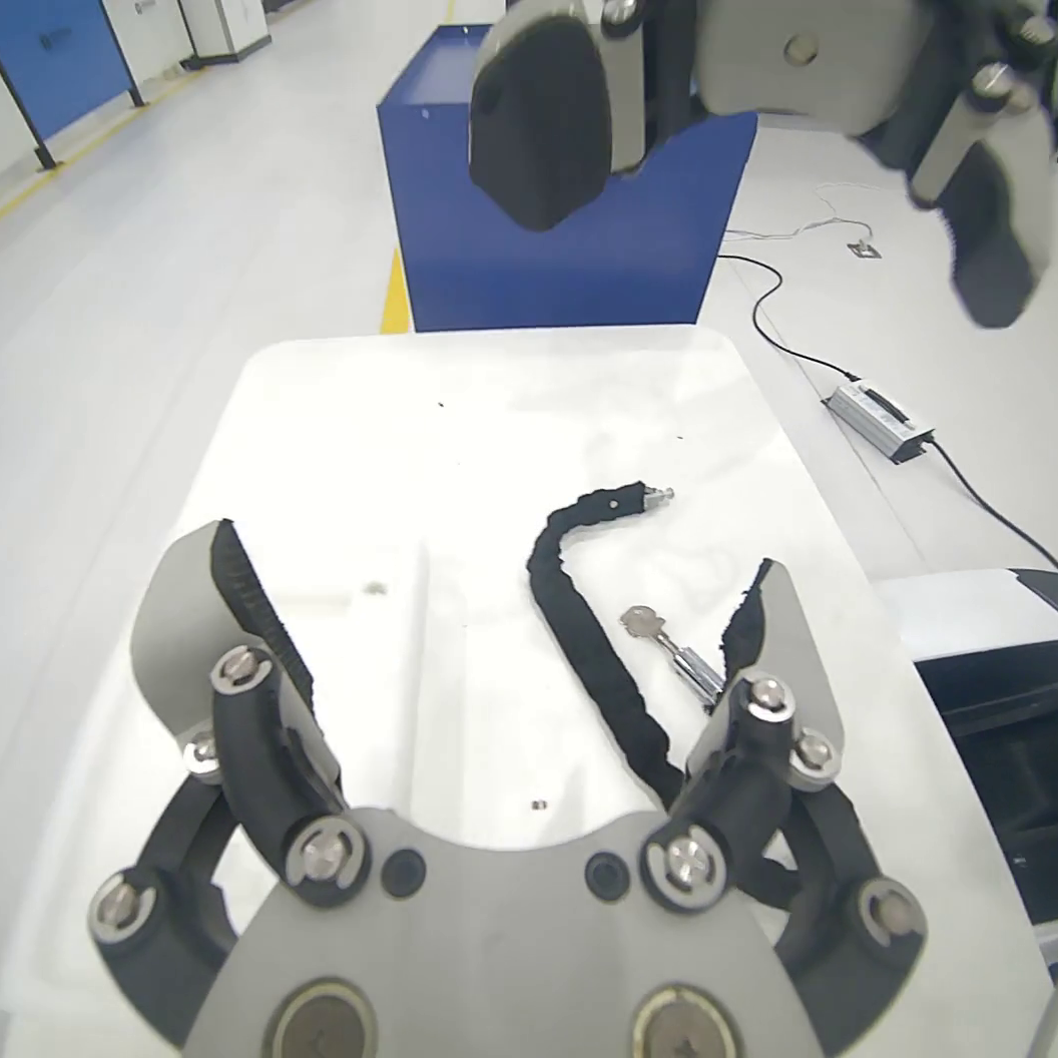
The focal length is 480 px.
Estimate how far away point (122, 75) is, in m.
3.402
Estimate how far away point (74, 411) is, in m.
1.439
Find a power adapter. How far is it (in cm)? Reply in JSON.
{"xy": [872, 413], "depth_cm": 130.4}
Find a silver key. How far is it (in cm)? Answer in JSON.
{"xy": [640, 622], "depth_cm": 36.8}
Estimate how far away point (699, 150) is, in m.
0.509
